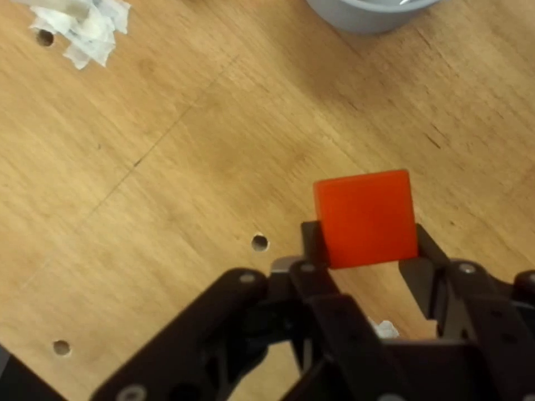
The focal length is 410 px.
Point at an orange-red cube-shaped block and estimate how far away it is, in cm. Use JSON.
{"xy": [363, 202], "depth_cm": 14.2}
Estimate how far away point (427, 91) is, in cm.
22.0
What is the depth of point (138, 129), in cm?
22.3
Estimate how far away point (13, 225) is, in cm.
23.1
